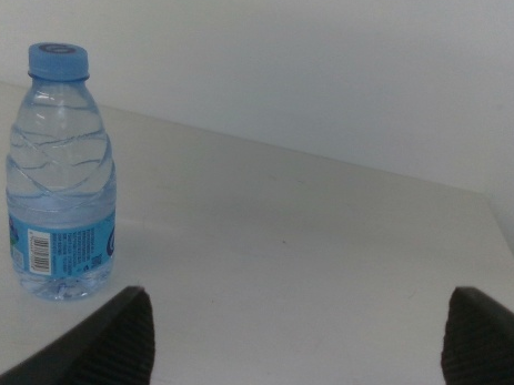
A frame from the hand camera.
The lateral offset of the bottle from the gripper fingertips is 13.8 centimeters left.
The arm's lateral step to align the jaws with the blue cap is 13.0 centimeters left.
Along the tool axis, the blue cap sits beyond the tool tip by 19.0 centimeters.
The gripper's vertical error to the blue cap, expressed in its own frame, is 3.9 centimeters up.
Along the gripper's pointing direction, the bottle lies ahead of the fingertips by 18.8 centimeters.
